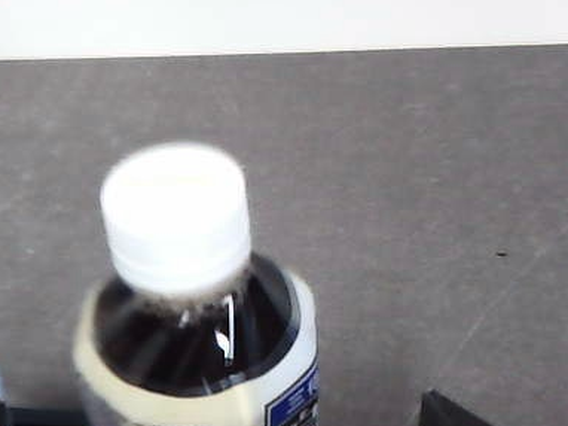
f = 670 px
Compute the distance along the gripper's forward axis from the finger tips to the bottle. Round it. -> roughly 2 cm
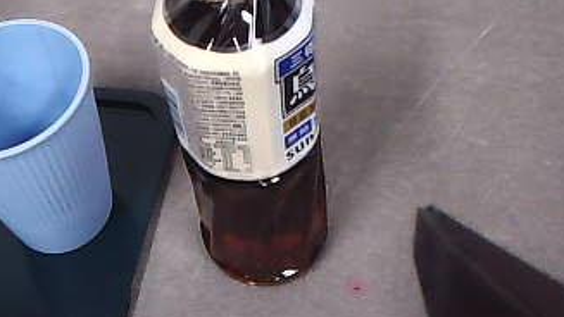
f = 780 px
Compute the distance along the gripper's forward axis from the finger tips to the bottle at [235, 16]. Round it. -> roughly 15 cm
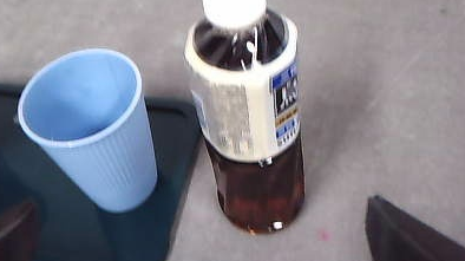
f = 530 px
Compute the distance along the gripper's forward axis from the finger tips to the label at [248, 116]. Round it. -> roughly 15 cm
